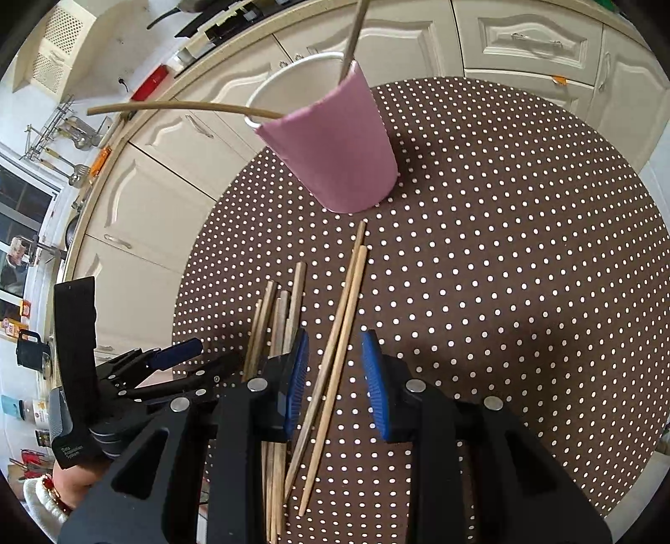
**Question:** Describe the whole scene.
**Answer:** A round table with a brown and white dotted covering stands in a kitchen with cream cabinets. A pink cup with sticks in it is on the table, and more thin wooden sticks lie nearby. Black grippers with blue tips reach in from the bottom, and a person's hand is visible at the lower left.

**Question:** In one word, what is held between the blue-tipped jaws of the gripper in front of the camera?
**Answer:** Nothing

**Question:** Checking: how far is the dotted table at x=524, y=272 from my camera right now, in cm?
**Answer:** ~14.0 centimetres

**Question:** Give me the range from the camera to the pink cup at x=335, y=155. Report lengths in cm.
**Answer:** ~14.5 centimetres

**Question:** Seen from the camera, which is farther off, the chopsticks at x=344, y=331 or the spot at x=163, y=268?
**Answer:** The spot at x=163, y=268

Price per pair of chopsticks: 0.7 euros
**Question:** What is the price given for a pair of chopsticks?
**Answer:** 0.7 euros

**Question:** What depth would a depth sensor at the camera report for the spot at x=150, y=336, in cm?
**Answer:** ~90.4 centimetres

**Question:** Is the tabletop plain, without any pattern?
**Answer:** No, it has dots.

